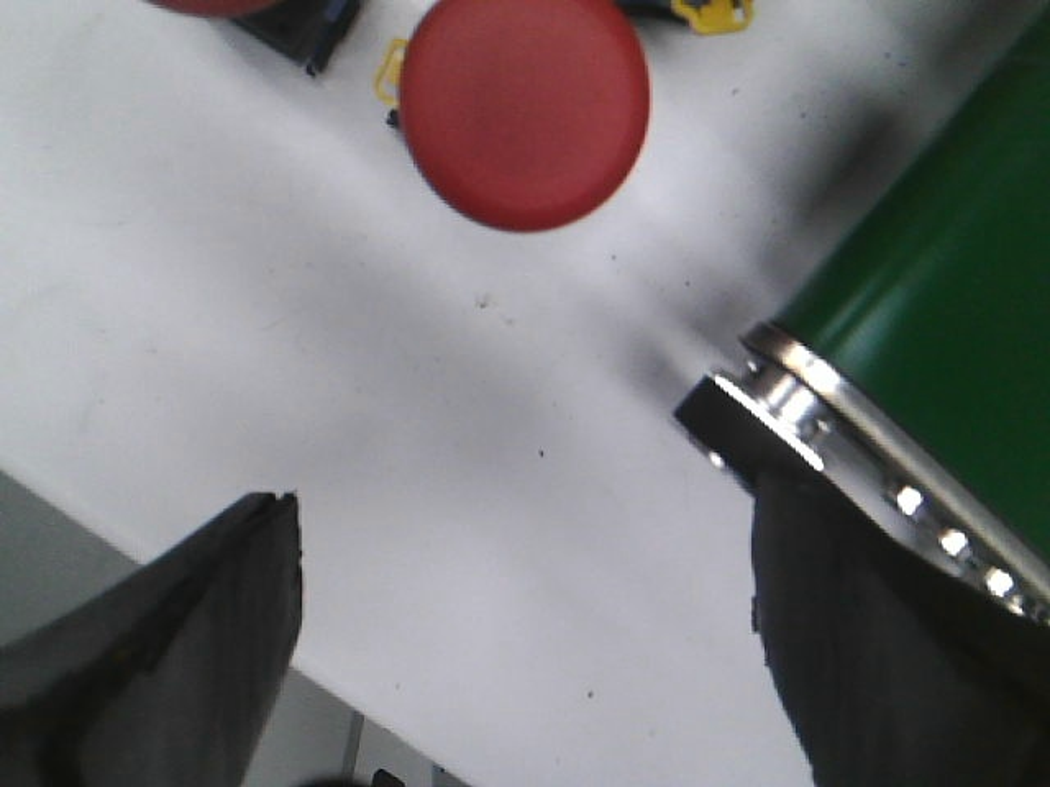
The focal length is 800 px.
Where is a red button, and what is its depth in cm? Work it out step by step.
Position in the image: (522, 90)
Edge pixels: (401, 114), (647, 114)
Apparent span = 647 - 401 = 246 px
Physical span ≈ 3.8 cm
Depth = focal length · physical span / apparent span = 800 · 3.8 / 246 = 12.4 cm
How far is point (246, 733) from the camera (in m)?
0.099
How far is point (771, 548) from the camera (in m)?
0.116
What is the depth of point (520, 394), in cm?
20.7
